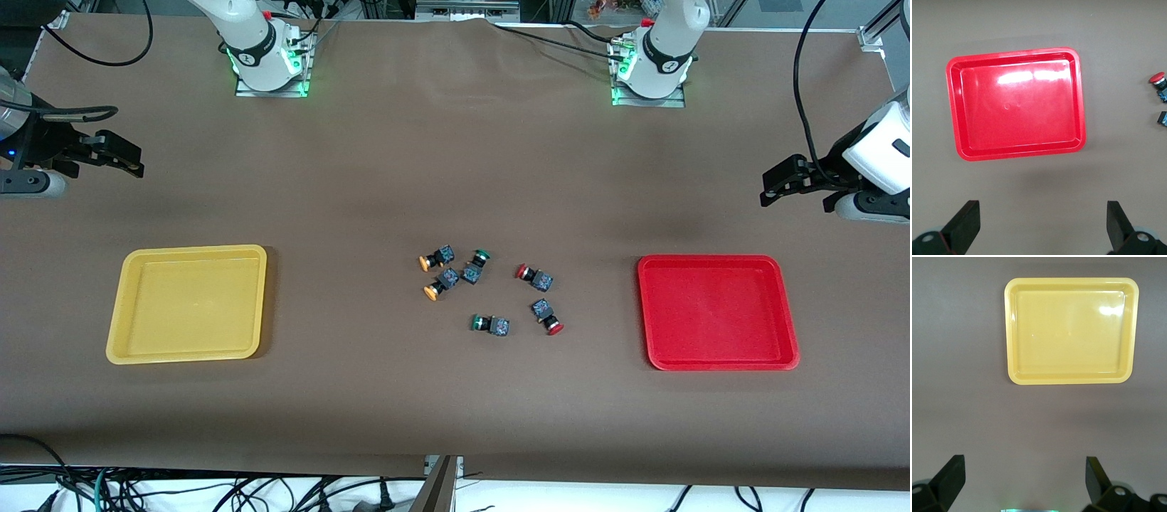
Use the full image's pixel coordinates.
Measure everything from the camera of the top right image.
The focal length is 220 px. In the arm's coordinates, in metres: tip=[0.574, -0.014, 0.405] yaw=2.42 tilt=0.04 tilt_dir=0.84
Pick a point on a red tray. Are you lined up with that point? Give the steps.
Red tray: at (1017, 110)
Going straight down, the gripper lands at: (1053, 127)
Gap right in the picture: about -0.094 m
Gap up in the picture: about 0.048 m
Picture right, in the arm's axes = (cos(yaw), sin(yaw)) = (cos(2.42), sin(2.42)) = (-0.751, 0.661)
Picture up, in the arm's axes = (-sin(yaw), cos(yaw)) = (-0.661, -0.751)
Move = gap right * picture right + gap up * picture up = -0.094 * (-0.751, 0.661) + 0.048 * (-0.661, -0.751) = (0.039, -0.098) m
New position = tip + move = (0.574, -0.014) + (0.039, -0.098) = (0.613, -0.112) m
Length of the move = sqrt(0.039^2 + (-0.098)^2) = 0.105 m
Lined up (within 0.02 m)? 0.105 >= 0.02, so no
